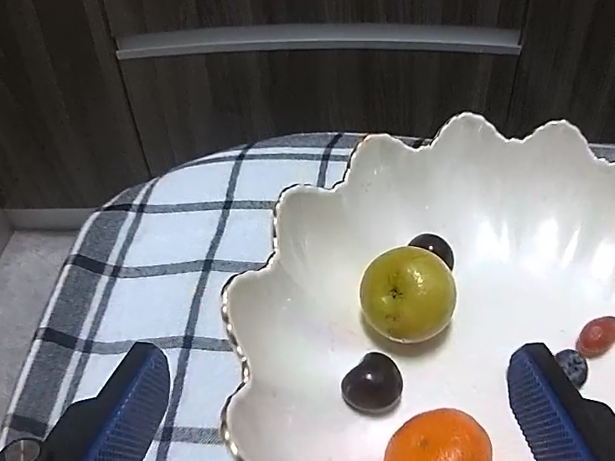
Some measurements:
Q1. Which half of the picture would contain the green fruit at [407, 291], right or left, after a flip that keeps the top and bottom edges where they are?
A1. left

Q2. For a loop over y counting up from 0 in top-left-origin pixel coordinates, which is reached first, the green fruit at [407, 291] or the dark purple grape at [369, 385]?
A2. the green fruit

